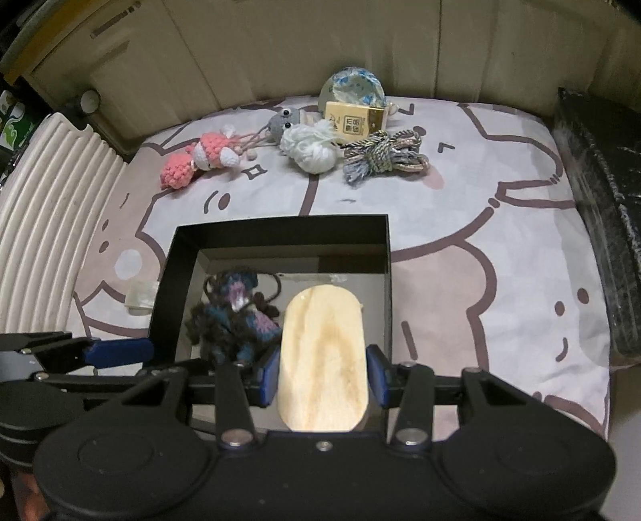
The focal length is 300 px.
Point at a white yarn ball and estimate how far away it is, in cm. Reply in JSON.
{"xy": [308, 145], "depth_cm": 31.1}
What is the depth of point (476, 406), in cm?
6.4
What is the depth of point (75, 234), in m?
0.36
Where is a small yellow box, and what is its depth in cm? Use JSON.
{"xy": [355, 122], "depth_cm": 31.9}
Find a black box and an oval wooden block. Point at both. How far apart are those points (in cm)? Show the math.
Black box: at (310, 250), depth ≈ 28.2 cm
Oval wooden block: at (323, 395), depth ≈ 11.3 cm
Difference across the image ≈ 7.4 cm
Depth difference = 28.2 - 11.3 = 16.9 cm
Straight-line distance = √(difference across the image² + depth difference²) = √(7.4² + 16.9²) = 18.4 cm
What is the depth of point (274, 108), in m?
0.39
